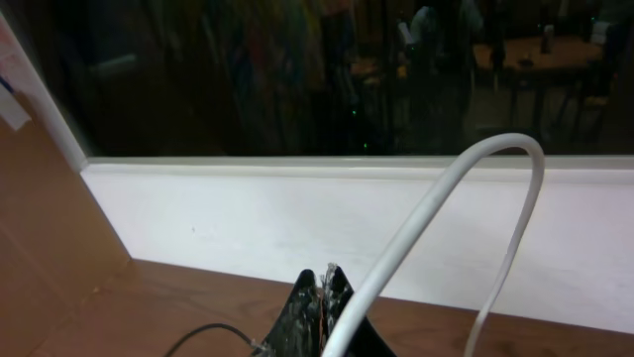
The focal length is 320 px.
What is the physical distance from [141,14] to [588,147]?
2.966ft

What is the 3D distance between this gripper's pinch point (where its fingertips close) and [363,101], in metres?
0.577

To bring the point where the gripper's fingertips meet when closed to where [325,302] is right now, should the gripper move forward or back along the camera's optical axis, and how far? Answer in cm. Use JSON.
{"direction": "back", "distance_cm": 2.5}

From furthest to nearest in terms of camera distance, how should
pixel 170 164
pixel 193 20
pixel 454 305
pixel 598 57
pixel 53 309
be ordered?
pixel 53 309, pixel 170 164, pixel 454 305, pixel 193 20, pixel 598 57

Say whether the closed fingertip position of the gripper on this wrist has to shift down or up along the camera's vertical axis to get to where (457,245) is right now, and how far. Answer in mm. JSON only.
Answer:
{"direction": "down", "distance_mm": 108}

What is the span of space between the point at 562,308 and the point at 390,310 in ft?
1.173

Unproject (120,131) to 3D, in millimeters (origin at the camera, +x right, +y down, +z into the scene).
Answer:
(-541, -128, 891)

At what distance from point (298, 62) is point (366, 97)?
0.149 m

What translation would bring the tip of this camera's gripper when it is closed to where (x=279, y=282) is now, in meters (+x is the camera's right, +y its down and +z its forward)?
(-0.098, 0.268, 0.831)

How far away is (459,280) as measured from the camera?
2.362 feet

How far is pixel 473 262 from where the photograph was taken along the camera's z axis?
2.232ft

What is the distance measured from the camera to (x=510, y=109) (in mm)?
556

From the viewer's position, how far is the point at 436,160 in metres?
0.615

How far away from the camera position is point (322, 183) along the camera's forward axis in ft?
2.278

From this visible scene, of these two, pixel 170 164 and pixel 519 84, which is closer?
pixel 519 84

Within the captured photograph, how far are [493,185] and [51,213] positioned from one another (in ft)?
3.731

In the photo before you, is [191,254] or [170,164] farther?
[191,254]

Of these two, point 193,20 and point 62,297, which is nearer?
point 193,20

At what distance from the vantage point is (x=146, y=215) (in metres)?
0.972

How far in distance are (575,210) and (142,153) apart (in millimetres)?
1018

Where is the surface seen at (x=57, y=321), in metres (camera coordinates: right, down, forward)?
(-0.751, 0.424, 0.933)

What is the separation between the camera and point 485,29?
1.663 ft

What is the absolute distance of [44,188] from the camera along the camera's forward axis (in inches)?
35.41

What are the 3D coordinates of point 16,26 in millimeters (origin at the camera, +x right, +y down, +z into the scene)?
(-760, -385, 816)

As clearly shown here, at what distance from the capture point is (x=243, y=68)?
0.676 m

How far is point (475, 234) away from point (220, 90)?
62.3 cm

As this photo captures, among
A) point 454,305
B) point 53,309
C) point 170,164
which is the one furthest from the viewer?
point 53,309
